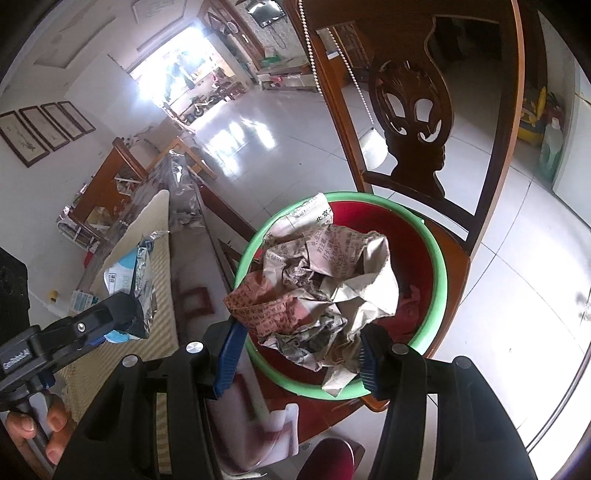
camera to the spot at pixel column 215, row 307 distance pls
A) 0.835 m B) 0.107 m C) 0.212 m D) 0.421 m
C
camera to the spot at pixel column 431, row 101 distance pls
A) 0.289 m B) 0.144 m
A
camera to the spot at pixel column 304, row 104 distance pls
A) 1.339 m B) 2.177 m
B
camera to the spot at pixel column 276, row 268 distance pls
A) 0.209 m B) 0.101 m
B
camera to the spot at pixel column 354, row 289 distance pls
A) 0.081 m B) 0.160 m
A
camera to the spot at pixel column 249, row 367 distance pls
A) 0.532 m B) 0.181 m C) 0.310 m D) 0.912 m
B
